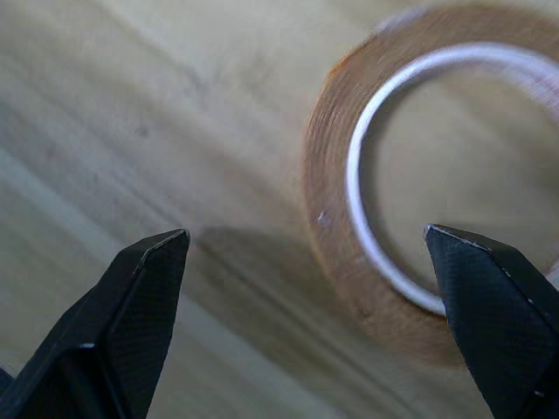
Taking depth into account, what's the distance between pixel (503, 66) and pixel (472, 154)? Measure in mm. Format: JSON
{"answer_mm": 31}
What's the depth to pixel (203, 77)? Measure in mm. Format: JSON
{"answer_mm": 116}
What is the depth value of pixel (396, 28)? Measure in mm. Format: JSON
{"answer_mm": 113}
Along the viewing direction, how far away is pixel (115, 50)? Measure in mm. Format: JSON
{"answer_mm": 116}
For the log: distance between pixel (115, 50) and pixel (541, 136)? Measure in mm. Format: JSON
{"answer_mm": 146}
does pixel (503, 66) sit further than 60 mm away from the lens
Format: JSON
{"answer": true}
